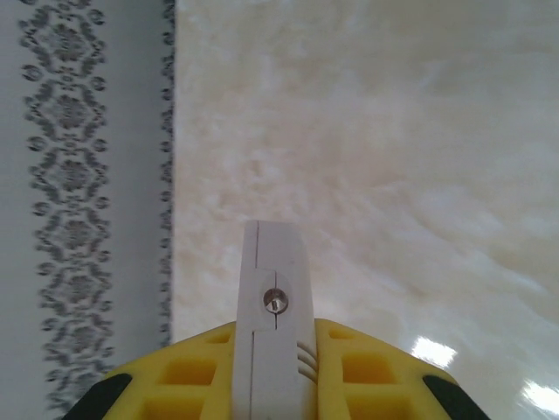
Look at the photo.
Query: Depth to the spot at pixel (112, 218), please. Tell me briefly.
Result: Looks like 371 mm.
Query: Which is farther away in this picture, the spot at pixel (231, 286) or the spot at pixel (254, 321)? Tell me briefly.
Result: The spot at pixel (231, 286) is the farther one.
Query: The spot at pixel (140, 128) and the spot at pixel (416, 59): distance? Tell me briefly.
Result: 292 mm
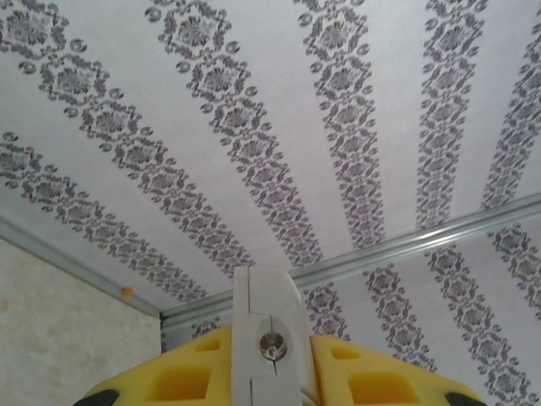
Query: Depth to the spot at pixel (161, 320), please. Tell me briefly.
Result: Looks like 871 mm.
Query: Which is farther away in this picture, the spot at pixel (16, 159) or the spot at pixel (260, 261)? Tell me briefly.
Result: The spot at pixel (260, 261) is the farther one.
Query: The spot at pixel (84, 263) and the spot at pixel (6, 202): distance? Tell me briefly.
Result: 180 mm
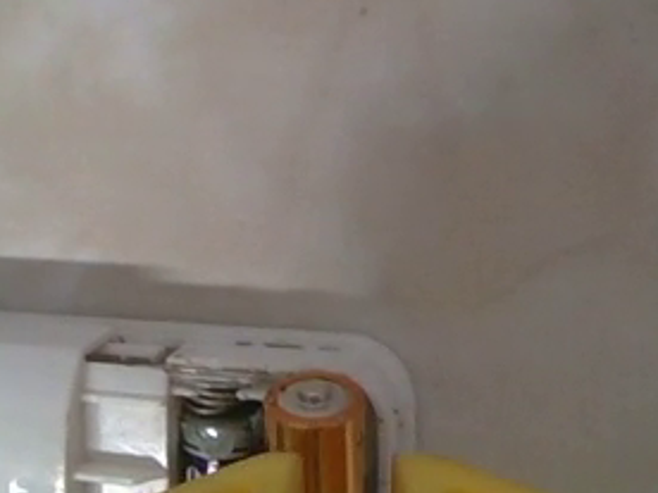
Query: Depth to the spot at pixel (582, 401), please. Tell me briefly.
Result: Looks like 108 mm.
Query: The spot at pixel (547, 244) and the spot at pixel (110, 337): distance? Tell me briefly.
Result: 52 mm
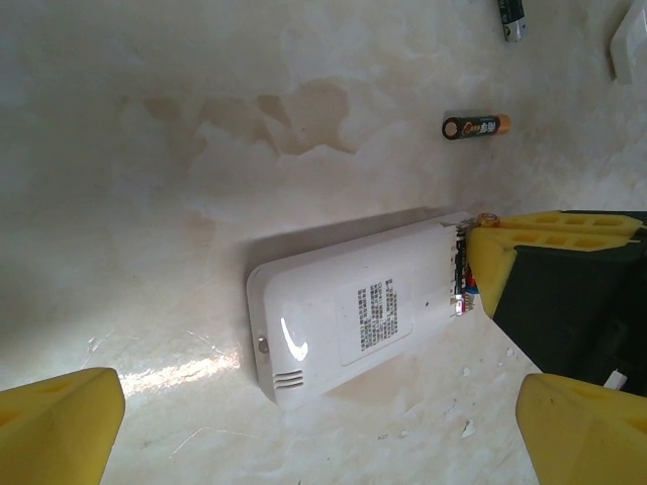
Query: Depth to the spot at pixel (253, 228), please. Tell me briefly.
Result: Looks like 141 mm.
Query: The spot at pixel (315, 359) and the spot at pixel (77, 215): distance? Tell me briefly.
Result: 89 mm
